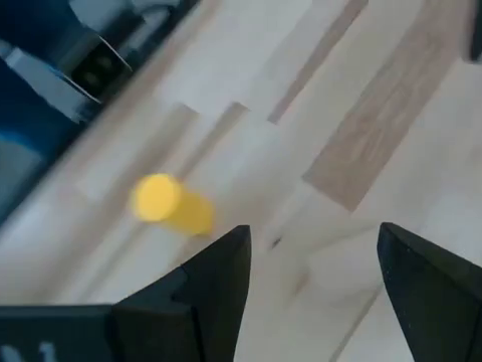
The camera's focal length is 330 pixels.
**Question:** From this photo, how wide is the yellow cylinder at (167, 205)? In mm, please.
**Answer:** 27 mm

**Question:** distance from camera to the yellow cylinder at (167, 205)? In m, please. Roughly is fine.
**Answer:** 0.19 m

